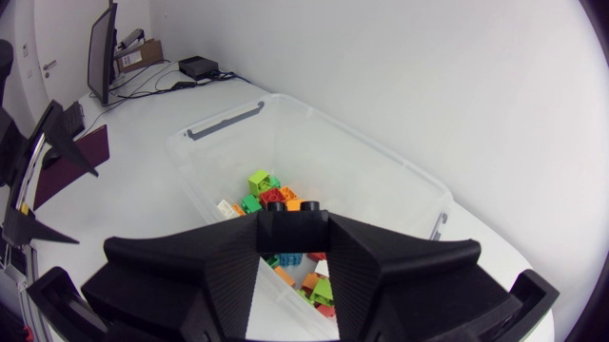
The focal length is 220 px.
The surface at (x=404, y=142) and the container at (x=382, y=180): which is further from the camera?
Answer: the surface at (x=404, y=142)
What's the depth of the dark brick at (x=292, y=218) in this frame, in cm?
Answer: 9.4 centimetres
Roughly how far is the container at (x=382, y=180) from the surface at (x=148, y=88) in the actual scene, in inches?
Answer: 38.7 inches
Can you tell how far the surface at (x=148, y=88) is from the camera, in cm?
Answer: 76.5 centimetres
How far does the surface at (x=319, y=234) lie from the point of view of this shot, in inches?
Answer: 3.6 inches
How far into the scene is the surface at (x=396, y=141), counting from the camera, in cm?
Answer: 48.6 centimetres
